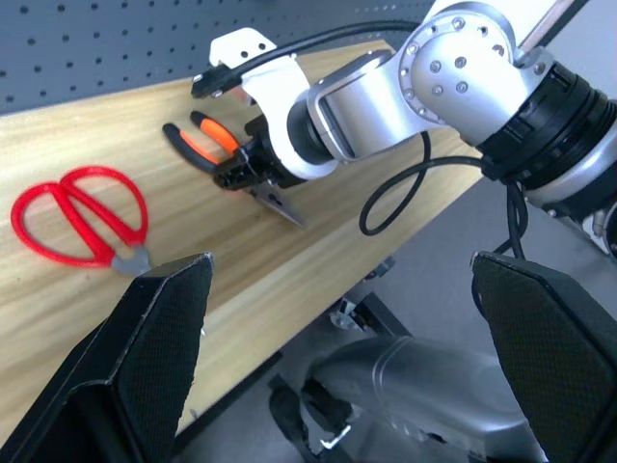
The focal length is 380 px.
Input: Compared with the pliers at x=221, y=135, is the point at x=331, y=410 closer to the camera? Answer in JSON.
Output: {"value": false}
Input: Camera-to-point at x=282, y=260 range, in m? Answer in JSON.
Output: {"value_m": 0.346}
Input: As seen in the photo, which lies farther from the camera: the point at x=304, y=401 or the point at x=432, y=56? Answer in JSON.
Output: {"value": "point at x=304, y=401"}
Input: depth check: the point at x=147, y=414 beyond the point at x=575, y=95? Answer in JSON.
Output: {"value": false}
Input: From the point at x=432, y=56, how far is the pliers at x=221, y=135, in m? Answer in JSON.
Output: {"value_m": 0.232}
